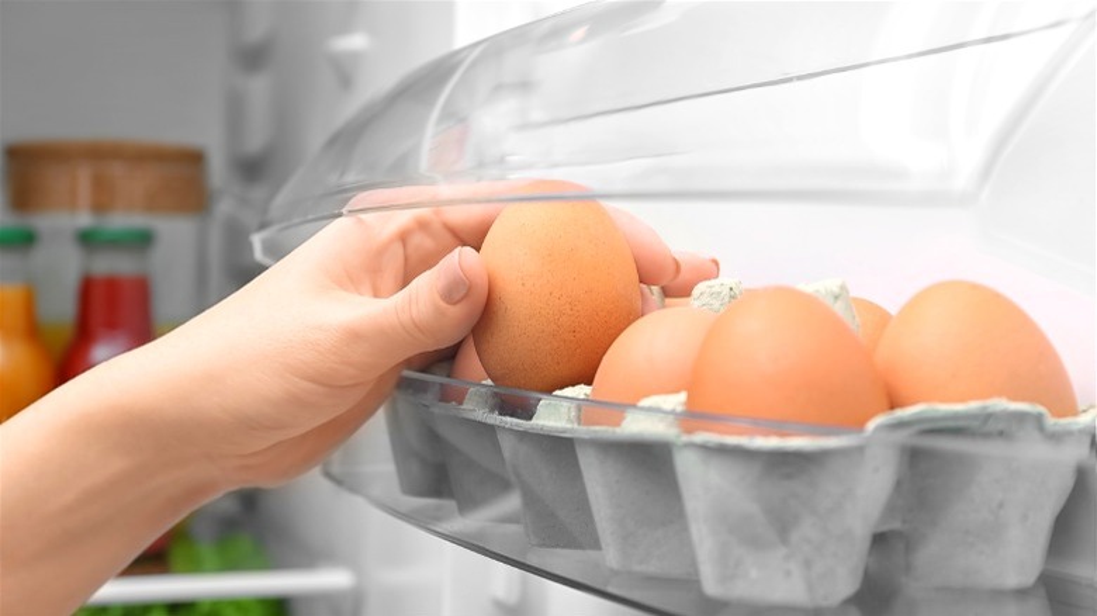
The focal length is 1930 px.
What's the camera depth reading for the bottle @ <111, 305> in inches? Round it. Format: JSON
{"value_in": 54}
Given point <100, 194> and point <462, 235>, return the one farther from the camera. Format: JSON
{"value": "point <100, 194>"}
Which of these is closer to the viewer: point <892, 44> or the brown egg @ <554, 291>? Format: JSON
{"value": "point <892, 44>"}
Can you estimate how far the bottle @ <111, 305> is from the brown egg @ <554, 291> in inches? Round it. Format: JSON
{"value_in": 34}
